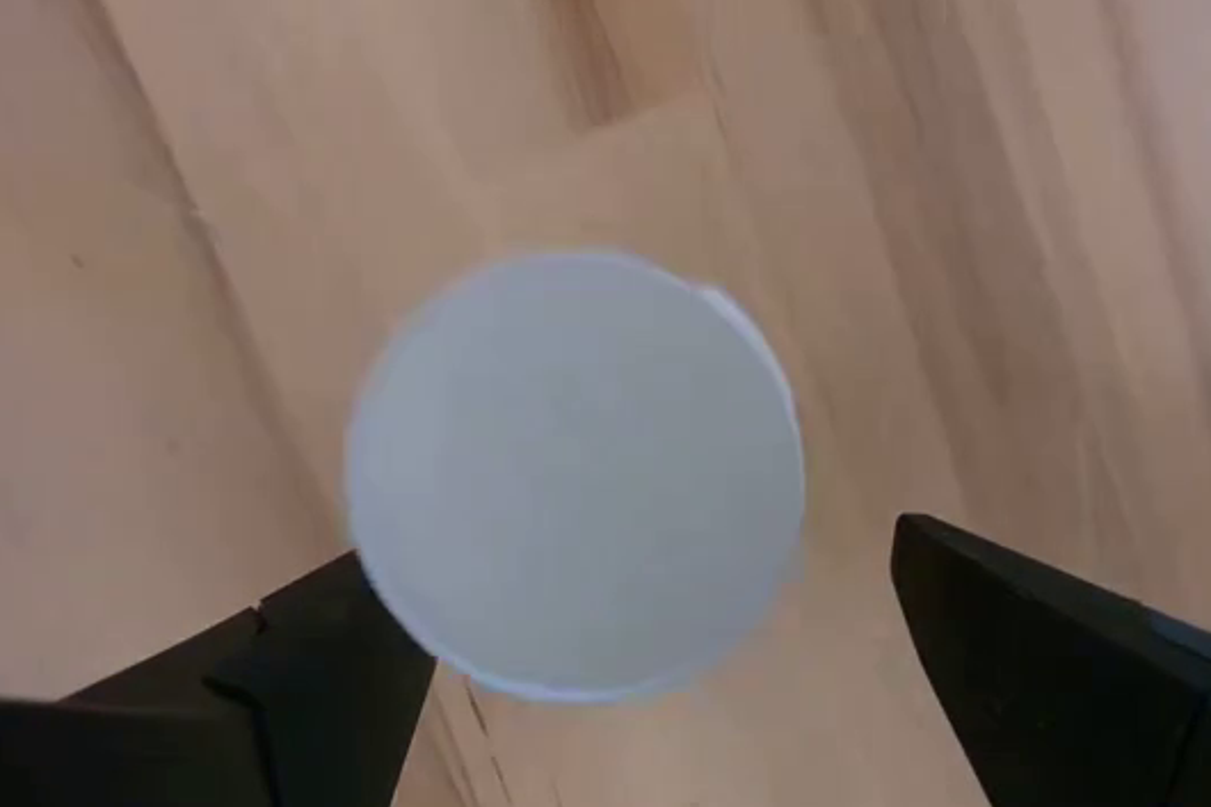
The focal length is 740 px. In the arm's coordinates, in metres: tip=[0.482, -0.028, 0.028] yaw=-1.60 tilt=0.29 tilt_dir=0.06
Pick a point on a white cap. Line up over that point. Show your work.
White cap: at (579, 462)
Spot straight below the gripper: (684, 540)
Offset right in the image ≈ -0.012 m
Offset up in the image ≈ 0.017 m
Image right, in the arm's axes = (cos(yaw), sin(yaw)) = (cos(-1.60), sin(-1.60)) = (-0.029, -1.000)
Image up, in the arm's axes = (-sin(yaw), cos(yaw)) = (1.000, -0.029)
Move = offset right × image right + offset up × image up = -0.012 × (-0.029, -1.000) + 0.017 × (1.000, -0.029) = (0.017, 0.012) m
Goal = tip + move = (0.482, -0.028) + (0.017, 0.012) = (0.499, -0.016) m
Length of the move = √(0.017² + 0.012²) = 0.021 m
Already lined up (within 0.02 m)? 0.021 ≥ 0.02, so no
